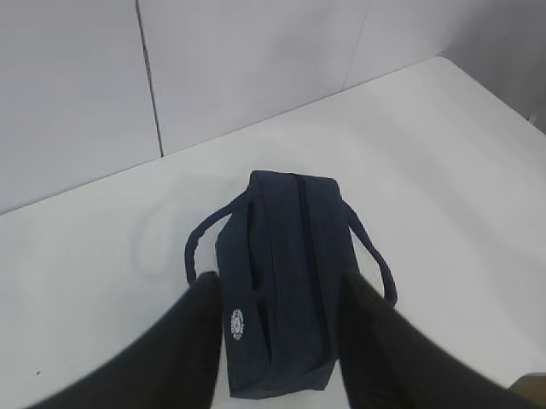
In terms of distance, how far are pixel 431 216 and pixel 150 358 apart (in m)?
0.68

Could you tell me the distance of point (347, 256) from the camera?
43.5 cm

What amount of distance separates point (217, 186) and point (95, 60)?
0.873 feet

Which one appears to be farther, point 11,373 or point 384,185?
point 384,185

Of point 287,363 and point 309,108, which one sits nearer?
point 287,363

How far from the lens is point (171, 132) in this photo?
662mm

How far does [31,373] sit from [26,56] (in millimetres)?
356

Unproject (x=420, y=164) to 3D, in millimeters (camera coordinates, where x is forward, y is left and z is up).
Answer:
(762, -266, 48)

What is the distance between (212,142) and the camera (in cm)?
73.6

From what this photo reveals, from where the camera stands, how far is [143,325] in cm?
53.8

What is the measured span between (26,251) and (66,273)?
67mm

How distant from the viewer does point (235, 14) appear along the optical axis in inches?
21.89

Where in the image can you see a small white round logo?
(237, 324)

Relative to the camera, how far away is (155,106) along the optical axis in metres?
0.60

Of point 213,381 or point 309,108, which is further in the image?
point 309,108

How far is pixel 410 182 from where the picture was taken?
2.405 feet

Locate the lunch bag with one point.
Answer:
(286,282)

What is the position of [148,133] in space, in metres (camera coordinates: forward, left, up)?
(0.632, 0.186, 0.086)

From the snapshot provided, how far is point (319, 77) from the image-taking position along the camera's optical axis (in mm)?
776
